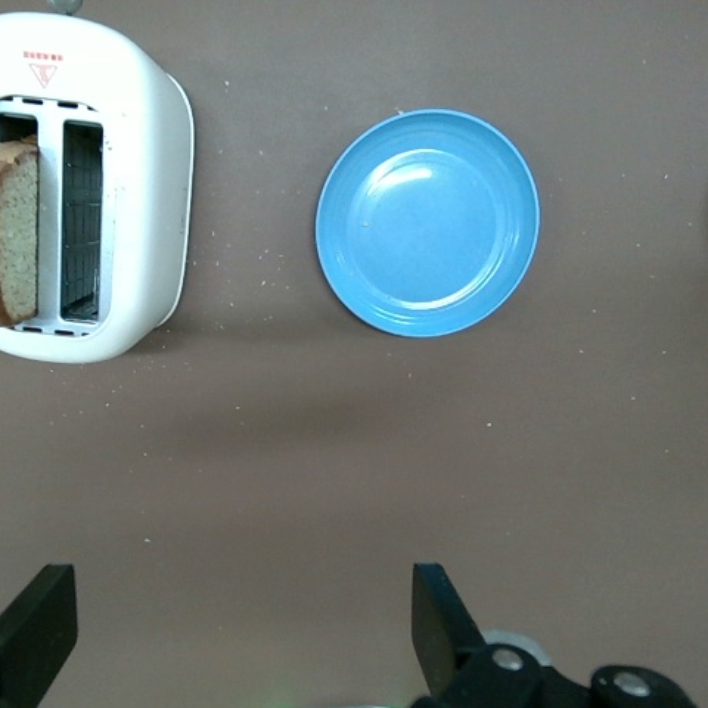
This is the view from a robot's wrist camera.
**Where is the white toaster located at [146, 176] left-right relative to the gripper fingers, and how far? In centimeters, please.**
7.8 to the left

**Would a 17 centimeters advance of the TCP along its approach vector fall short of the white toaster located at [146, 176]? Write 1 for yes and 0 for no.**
1

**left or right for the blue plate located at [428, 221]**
right

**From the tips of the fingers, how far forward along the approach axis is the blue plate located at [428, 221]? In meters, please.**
0.374

